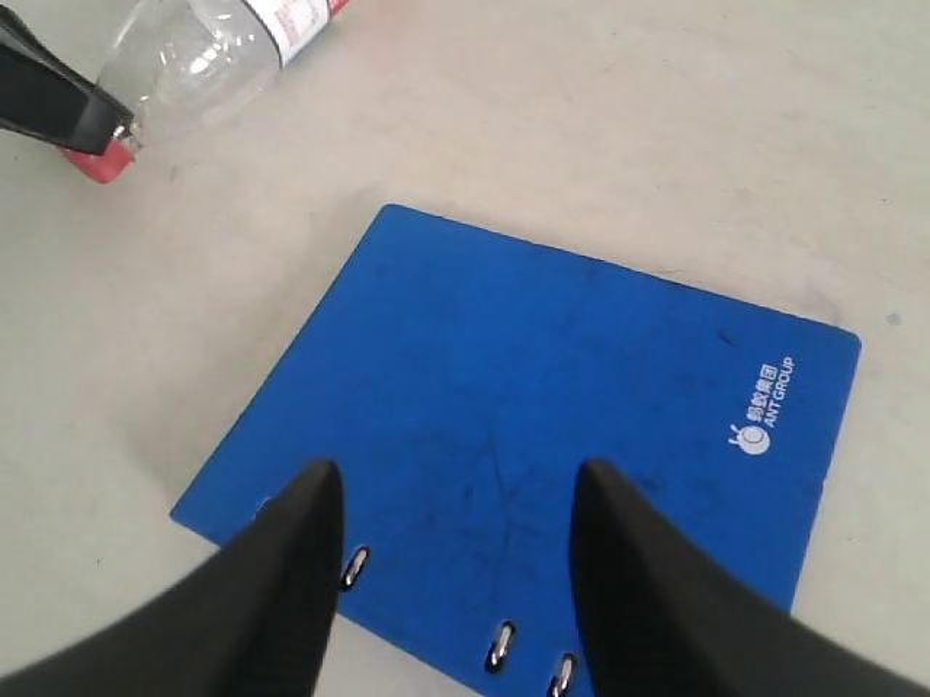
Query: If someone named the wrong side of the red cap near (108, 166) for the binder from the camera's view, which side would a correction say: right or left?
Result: right
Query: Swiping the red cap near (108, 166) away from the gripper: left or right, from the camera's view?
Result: left
